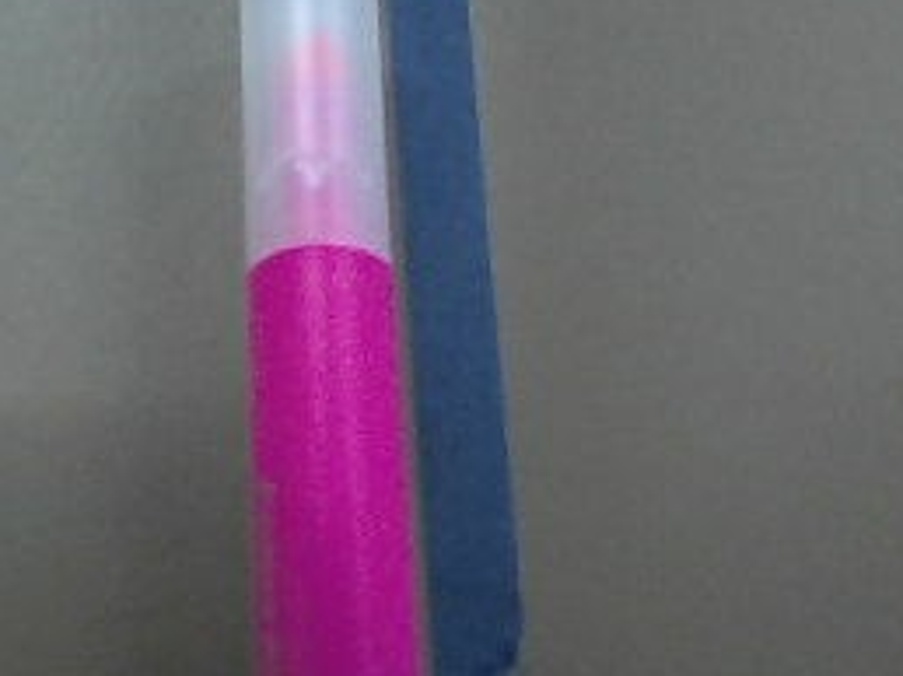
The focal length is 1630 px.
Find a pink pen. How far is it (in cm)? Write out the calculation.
Position in the image: (337, 565)
Edges: (259, 512), (410, 503)
Span in pixels = sqrt((410 - 259)^2 + (512 - 503)^2) = 151 px
Physical span ≈ 1.4 cm
Distance from the camera = focal length * physical span / span in pixels = 1630 * 1.4 / 151 = 15.1 cm
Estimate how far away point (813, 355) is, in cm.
18.5
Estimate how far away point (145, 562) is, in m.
0.18
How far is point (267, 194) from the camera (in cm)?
16.5
